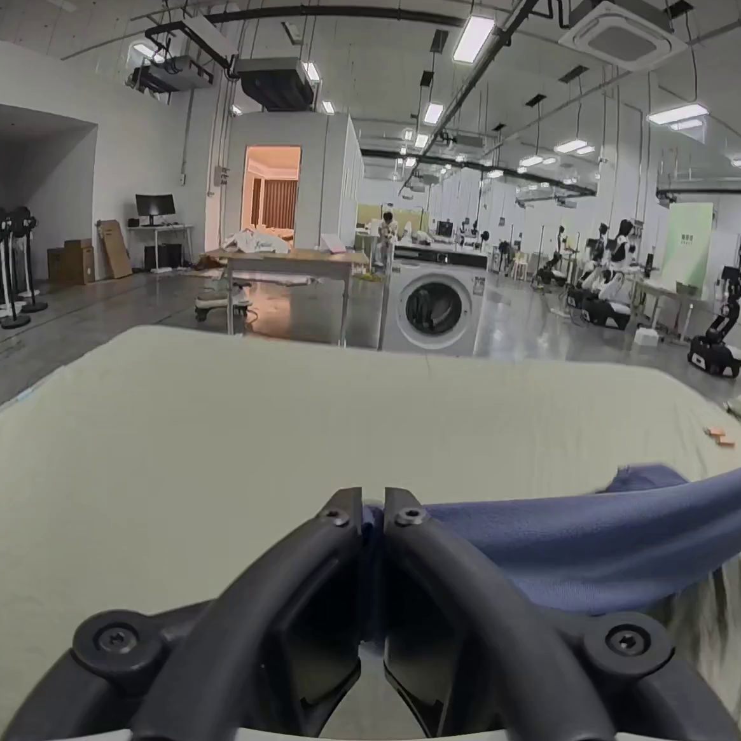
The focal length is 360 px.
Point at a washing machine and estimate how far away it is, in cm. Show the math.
Location: (437, 285)
Endpoints: (388, 295), (482, 303)
Size in the image = √((482 − 388)² + (303 − 295)²) = 94 px
Real size ≈ 58.5 cm
Distance = focal length × real size ÷ size in the image = 360 × 58.5 ÷ 94 = 224.0 cm
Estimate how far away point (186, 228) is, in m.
5.69
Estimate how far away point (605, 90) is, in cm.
518.6
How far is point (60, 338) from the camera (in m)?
2.21
